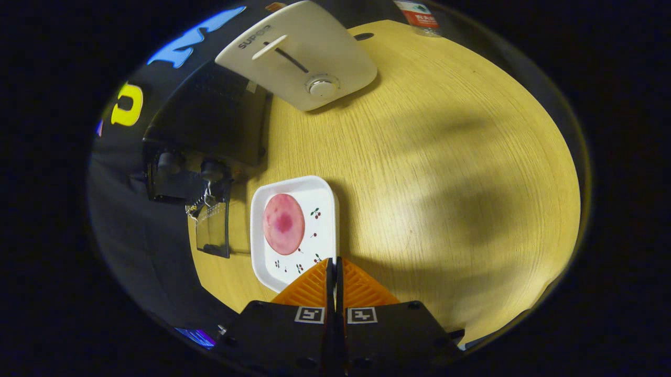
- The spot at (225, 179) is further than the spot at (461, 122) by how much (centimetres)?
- It's 12.2 centimetres deeper.
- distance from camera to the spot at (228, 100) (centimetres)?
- 18.7 centimetres, roughly.
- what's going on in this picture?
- a gripper with orange fingers is over a wooden table that has a white tray with a round pink item on it, a white toaster and a black appliance.
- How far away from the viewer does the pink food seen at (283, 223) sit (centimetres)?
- Estimated at 19.4 centimetres.
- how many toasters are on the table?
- there's one toaster on the table.
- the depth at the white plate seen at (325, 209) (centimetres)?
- About 17.2 centimetres from the camera.
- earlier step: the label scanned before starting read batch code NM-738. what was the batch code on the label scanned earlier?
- NM-738
